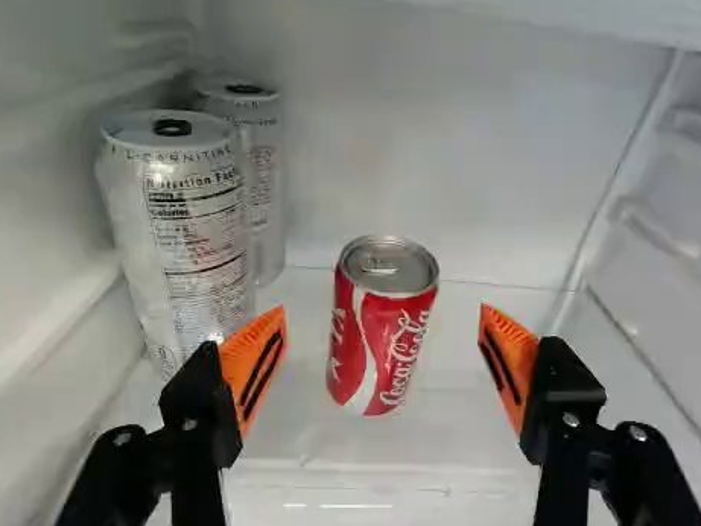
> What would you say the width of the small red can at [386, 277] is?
2.0 inches
